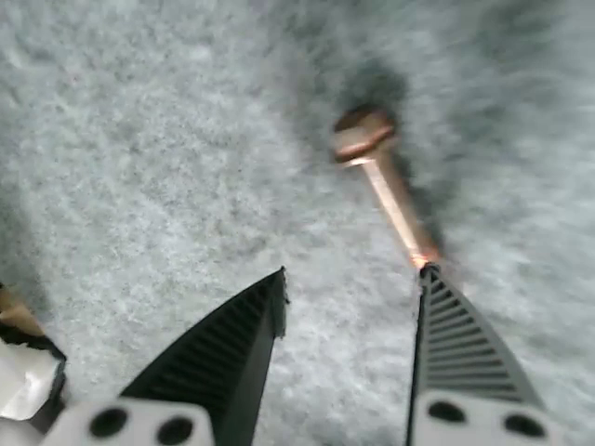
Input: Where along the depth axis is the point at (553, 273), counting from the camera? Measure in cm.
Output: Roughly 13.4 cm.
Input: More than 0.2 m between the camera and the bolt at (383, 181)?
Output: no
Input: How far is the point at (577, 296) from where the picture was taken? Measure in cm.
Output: It's about 13.6 cm away.
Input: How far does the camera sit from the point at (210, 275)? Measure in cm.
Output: Estimated at 16.1 cm.
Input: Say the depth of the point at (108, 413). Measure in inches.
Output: It's about 3.0 in away.
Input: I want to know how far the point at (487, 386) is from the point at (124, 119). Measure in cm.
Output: I'd say 12.5 cm.
